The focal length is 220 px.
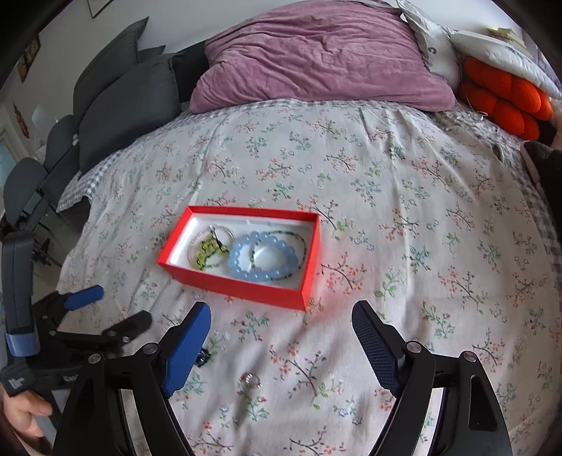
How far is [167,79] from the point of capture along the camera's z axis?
1.879 feet

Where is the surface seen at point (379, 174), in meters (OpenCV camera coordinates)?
(0.156, -0.117, 0.308)

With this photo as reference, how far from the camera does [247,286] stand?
0.207m

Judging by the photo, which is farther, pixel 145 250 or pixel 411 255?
pixel 145 250

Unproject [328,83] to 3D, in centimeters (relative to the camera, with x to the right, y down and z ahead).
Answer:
(12.5, -43.6, 44.5)

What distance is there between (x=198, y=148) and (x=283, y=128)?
0.186 m

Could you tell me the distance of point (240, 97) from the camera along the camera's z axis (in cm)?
51.0

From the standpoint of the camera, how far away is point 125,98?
52.7cm

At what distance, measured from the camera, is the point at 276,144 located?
1.208ft

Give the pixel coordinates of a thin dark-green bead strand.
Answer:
[298,246]

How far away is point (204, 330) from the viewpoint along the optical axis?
3.90 inches

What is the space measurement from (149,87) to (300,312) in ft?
3.031

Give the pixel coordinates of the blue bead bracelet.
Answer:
(263, 257)

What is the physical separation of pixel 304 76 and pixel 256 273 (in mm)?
550

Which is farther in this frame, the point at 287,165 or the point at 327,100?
the point at 327,100

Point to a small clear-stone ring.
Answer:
[253,379]

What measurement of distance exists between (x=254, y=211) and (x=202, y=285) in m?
0.109

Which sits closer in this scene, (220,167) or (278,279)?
(278,279)

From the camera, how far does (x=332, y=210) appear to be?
0.953 feet

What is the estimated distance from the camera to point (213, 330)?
0.751ft
